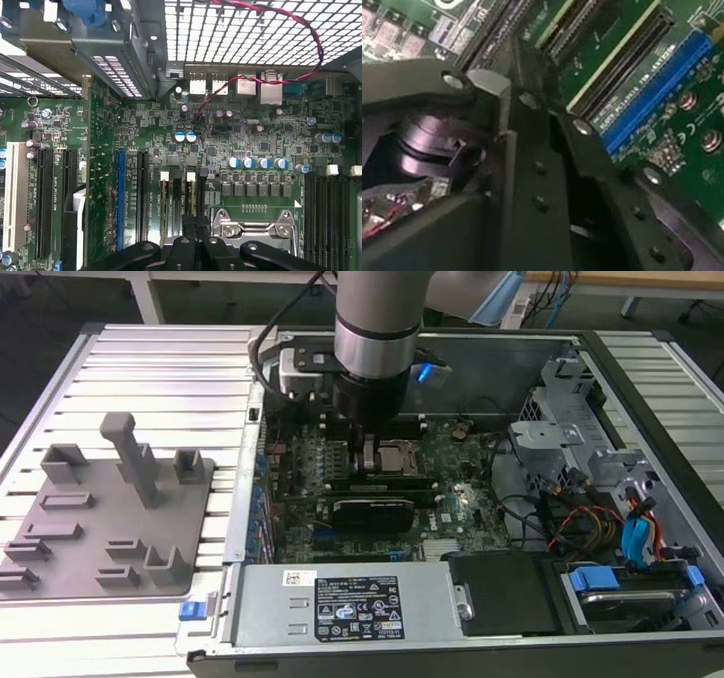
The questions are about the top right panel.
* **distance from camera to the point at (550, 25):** 18 centimetres
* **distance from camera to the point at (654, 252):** 9 centimetres
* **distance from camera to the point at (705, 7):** 18 centimetres
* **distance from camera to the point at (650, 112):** 19 centimetres
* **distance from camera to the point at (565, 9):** 17 centimetres
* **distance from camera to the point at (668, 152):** 17 centimetres
